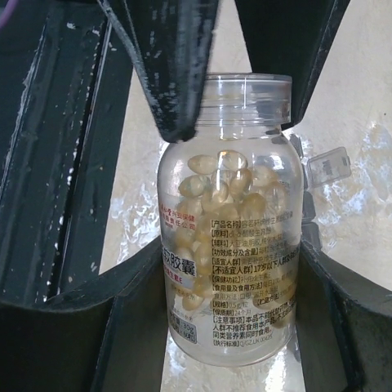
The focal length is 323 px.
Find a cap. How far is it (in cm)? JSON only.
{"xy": [250, 94], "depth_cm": 8.9}
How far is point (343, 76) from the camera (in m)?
0.349
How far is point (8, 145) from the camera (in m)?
0.313
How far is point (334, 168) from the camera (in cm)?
30.1
